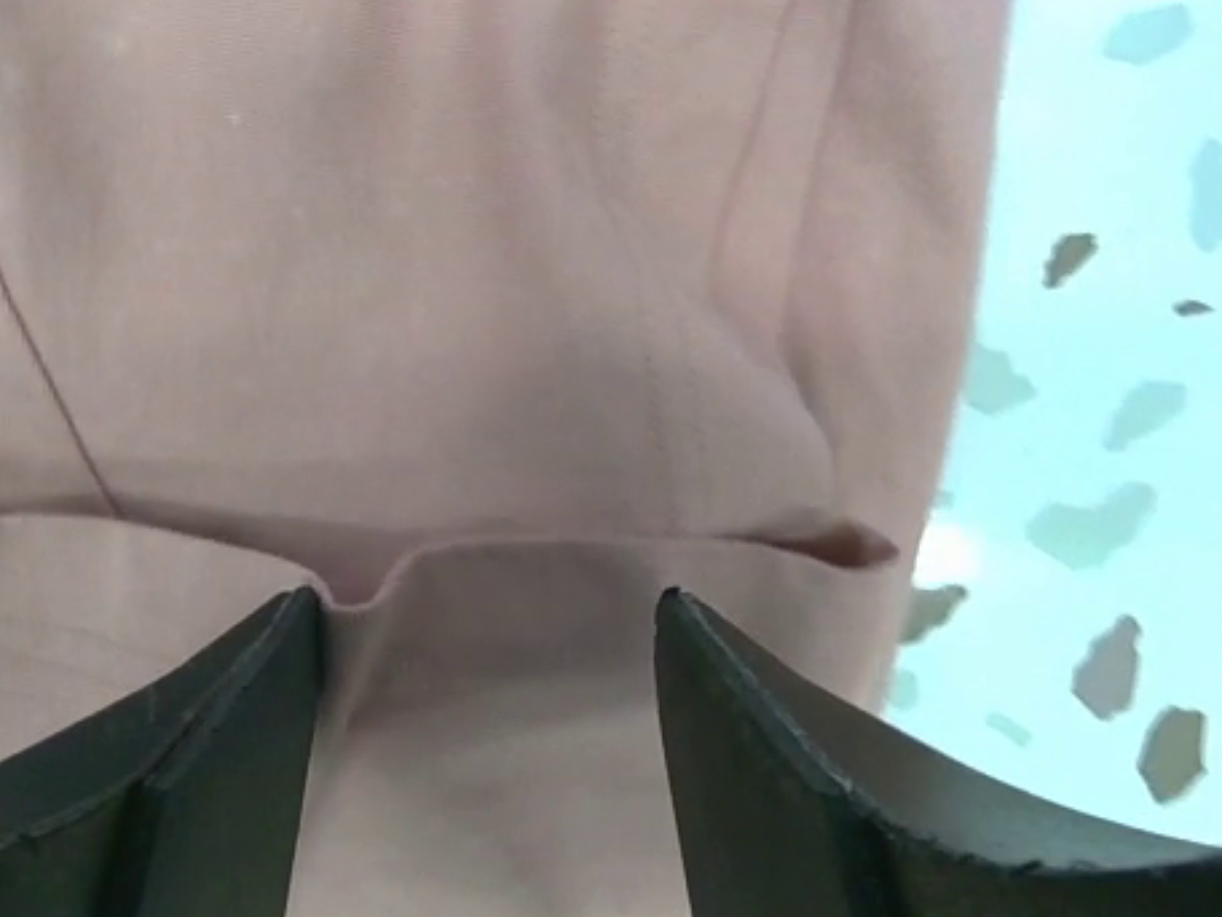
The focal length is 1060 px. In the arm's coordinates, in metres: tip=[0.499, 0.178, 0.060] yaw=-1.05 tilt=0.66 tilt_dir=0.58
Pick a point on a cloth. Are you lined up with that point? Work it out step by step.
Cloth: pixel (451, 231)
Spot straight below the gripper: (489, 579)
Error right in the image ≈ -0.006 m
Error up in the image ≈ 0.053 m
Image right, in the arm's axes = (cos(yaw), sin(yaw)) = (cos(-1.05), sin(-1.05)) = (0.498, -0.867)
Image up, in the arm's axes = (-sin(yaw), cos(yaw)) = (0.867, 0.498)
Move = error right × image right + error up × image up = -0.006 × (0.498, -0.867) + 0.053 × (0.867, 0.498) = (0.043, 0.032) m
Target = tip + move = (0.499, 0.178) + (0.043, 0.032) = (0.542, 0.210) m
Length of the move = √(0.043² + 0.032²) = 0.054 m
Lined up (within 0.02 m)? 0.054 ≥ 0.02, so no
